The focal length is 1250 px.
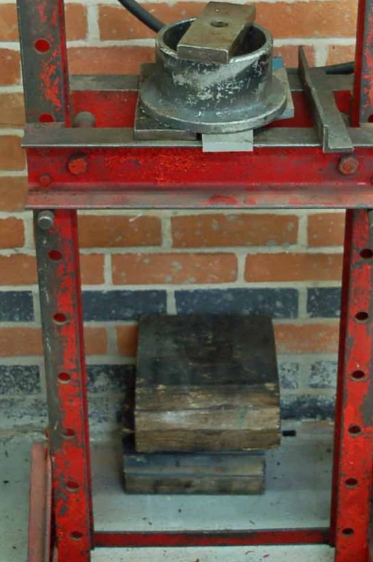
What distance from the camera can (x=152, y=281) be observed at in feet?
7.65

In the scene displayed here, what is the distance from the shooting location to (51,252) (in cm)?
174

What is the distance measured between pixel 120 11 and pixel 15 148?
0.31 meters

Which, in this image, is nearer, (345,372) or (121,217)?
(345,372)

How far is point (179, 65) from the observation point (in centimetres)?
160

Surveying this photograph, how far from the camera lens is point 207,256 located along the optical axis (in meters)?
2.31

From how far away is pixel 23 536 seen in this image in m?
2.25

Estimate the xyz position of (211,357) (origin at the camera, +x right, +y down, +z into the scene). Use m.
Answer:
(0.04, 0.13, 2.23)

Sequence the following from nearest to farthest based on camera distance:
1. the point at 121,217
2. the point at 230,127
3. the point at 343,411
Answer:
the point at 230,127, the point at 343,411, the point at 121,217

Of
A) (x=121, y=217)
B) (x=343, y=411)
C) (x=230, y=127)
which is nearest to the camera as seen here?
(x=230, y=127)

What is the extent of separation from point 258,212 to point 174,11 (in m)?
0.41

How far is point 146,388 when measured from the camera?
85.4 inches

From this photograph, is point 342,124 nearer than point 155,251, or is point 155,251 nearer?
point 342,124

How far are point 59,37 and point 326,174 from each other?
39 centimetres

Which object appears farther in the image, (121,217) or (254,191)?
(121,217)

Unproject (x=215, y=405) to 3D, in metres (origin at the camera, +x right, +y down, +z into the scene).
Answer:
(0.05, 0.21, 2.14)

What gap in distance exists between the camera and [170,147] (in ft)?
5.26

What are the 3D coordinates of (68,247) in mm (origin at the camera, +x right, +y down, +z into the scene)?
(-162, -46, 1743)

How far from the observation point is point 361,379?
1858 mm

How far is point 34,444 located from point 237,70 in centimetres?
71

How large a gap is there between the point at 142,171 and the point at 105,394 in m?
0.90

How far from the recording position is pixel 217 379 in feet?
7.15

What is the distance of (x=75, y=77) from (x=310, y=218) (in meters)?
0.61
